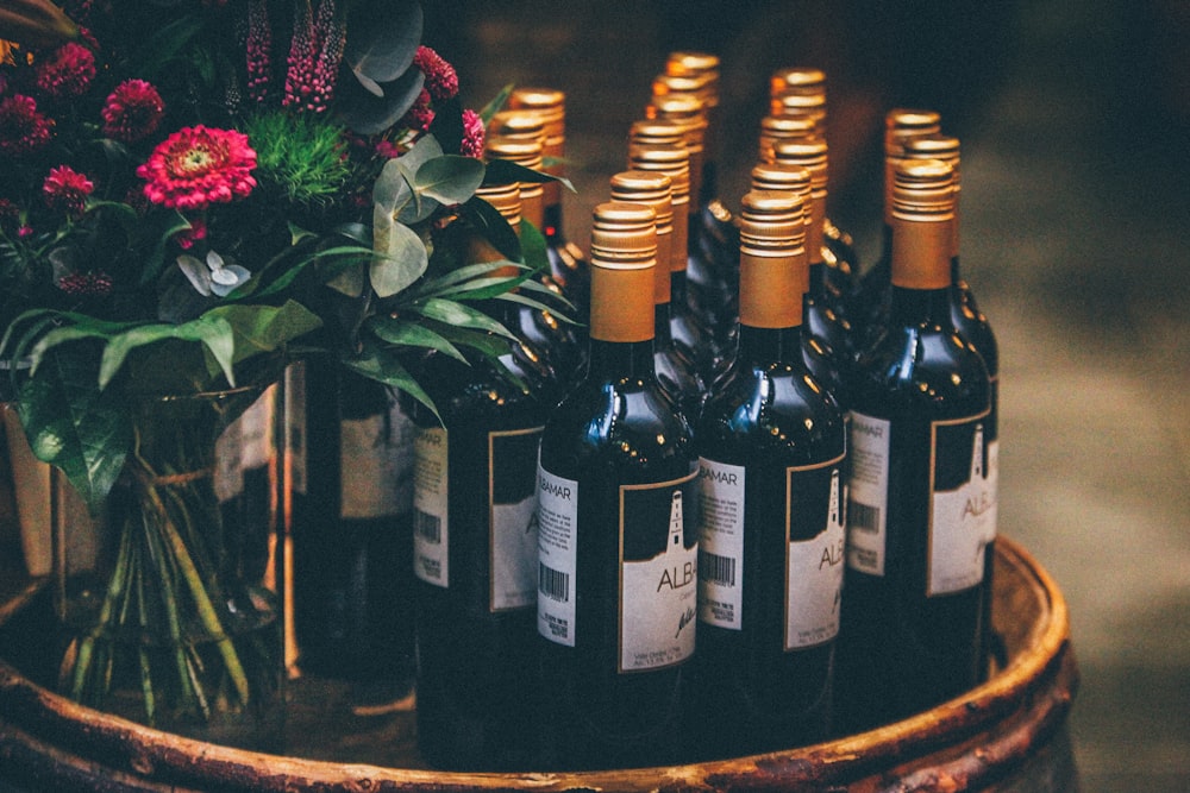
Please estimate how far the green leaf at (76, 423) lies from the wine bottle at (478, 547). Tell me briefly.
Answer: Close to 8.4 inches.
What's the span of the wine bottle at (478, 547) along its longest direction? Tell me briefly.
Answer: Estimated 11.3 inches.
How far is the white bottle label at (657, 576) from the glass vase at (180, 590)? Tell me briefly.
Answer: Somewhere around 9.2 inches.
How wide must the gripper open to fit around the glass vase? Tell me briefly.
Answer: Just about 4.1 inches.
how far away is the green leaf at (76, 423) from the camera in this shot
Tell me briefly.
Answer: That's 38.3 inches.
How long is the white bottle label at (657, 576) physically? Tell me briefly.
Answer: I'd say 3.4 inches.
